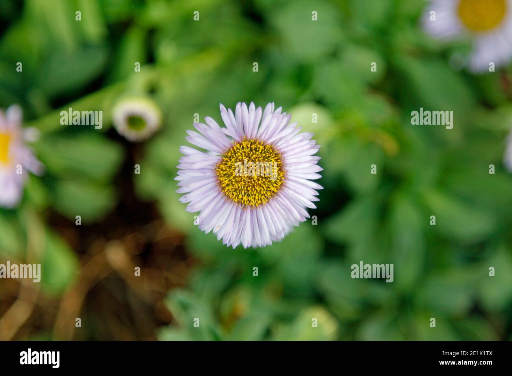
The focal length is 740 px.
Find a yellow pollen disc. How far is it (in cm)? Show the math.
Pixel: (250, 172)
Edges: (225, 193), (276, 151)
Span in the image = sqrt((276 - 225)^2 + (193 - 151)^2) = 66 px
True span ≈ 1.5 cm
Depth = focal length * true span / span in the image = 740 * 1.5 / 66 = 16.8 cm
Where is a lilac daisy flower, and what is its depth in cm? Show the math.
Pixel: (249, 175)
Edges: (196, 223), (299, 130)
Span in the image = sqrt((299 - 196)^2 + (223 - 130)^2) = 139 px
True span ≈ 2.9 cm
Depth = focal length * true span / span in the image = 740 * 2.9 / 139 = 15.4 cm
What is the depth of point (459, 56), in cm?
23.9
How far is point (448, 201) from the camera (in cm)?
23.6
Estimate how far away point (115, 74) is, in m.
0.249
